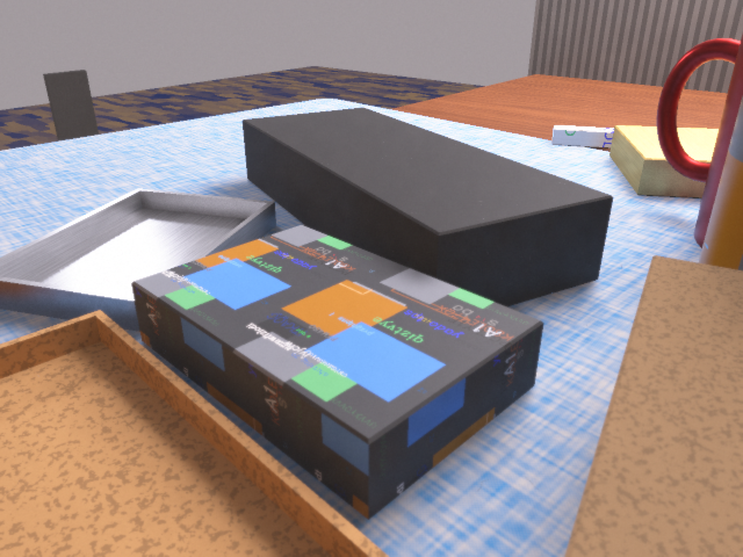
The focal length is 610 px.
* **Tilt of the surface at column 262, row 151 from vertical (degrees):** 0
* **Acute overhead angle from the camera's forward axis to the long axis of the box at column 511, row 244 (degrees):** 29
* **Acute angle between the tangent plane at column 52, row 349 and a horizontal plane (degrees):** 90
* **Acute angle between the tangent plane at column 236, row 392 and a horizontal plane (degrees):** 90
